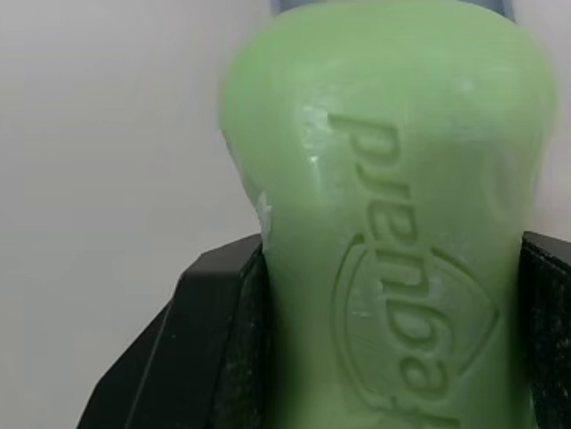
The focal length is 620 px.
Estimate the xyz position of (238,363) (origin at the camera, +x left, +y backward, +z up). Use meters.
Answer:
(0.005, -0.068, -0.016)

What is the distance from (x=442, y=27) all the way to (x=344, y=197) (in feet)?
0.089

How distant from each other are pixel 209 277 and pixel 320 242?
15 mm

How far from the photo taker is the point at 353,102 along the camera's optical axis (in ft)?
0.253

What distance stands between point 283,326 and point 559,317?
0.114 ft

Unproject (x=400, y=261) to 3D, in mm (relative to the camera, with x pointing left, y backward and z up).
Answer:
(-15, -77, -6)

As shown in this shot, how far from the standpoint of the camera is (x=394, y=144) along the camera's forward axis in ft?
0.250

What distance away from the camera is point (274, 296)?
0.083 m

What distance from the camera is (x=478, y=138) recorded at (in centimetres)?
7.7

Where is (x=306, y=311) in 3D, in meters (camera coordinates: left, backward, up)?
(-0.003, -0.080, -0.012)

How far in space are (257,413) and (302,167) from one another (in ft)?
0.104

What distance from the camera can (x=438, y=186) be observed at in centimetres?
7.7

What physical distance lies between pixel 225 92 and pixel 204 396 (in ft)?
0.145

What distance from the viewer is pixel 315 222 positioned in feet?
0.258

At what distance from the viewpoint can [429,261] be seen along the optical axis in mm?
77

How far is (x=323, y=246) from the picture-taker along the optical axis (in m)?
0.079

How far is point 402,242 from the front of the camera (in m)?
0.077
